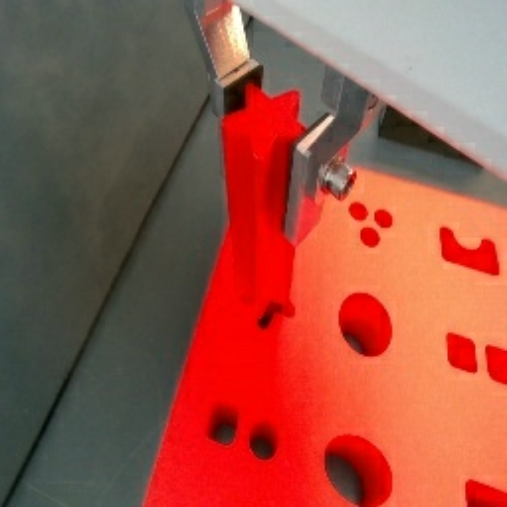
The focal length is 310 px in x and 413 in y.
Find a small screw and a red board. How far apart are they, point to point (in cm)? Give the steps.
Small screw: at (337, 179), depth ≈ 10.7 cm
Red board: at (260, 416), depth ≈ 18.1 cm
Offset across the image ≈ 9.4 cm
Depth offset = 18.1 - 10.7 = 7.4 cm
Total distance = √(offset across the image² + depth offset²) = √(9.4² + 7.4²) = 12.0 cm
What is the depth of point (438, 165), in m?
0.348
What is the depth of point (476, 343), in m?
0.203
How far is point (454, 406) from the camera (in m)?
0.185
